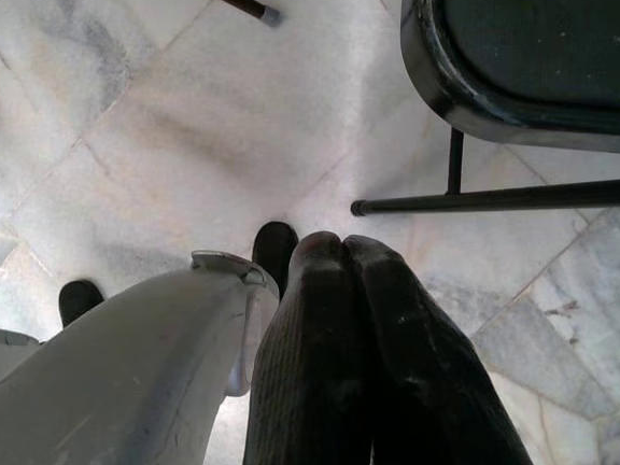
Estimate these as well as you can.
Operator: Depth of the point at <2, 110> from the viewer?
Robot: 67.7 cm
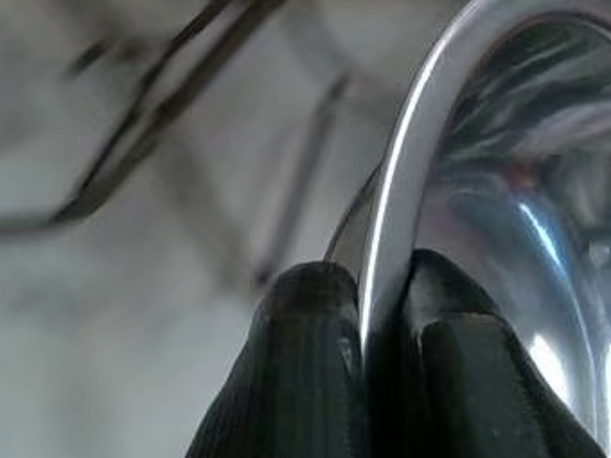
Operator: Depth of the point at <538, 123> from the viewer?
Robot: 16.2 cm
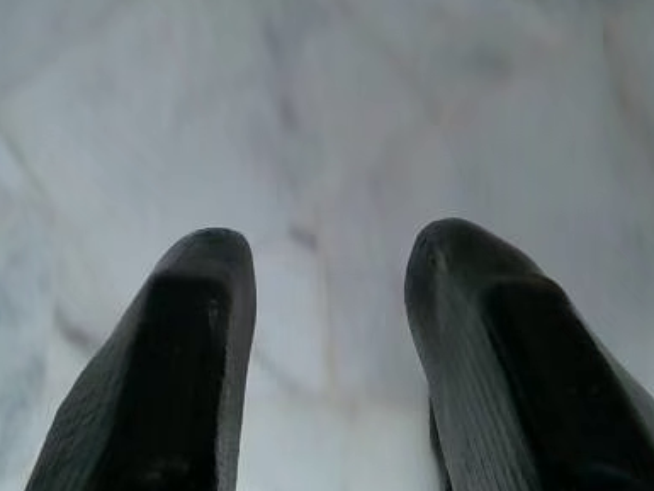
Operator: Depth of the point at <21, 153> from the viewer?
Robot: 77.2 cm
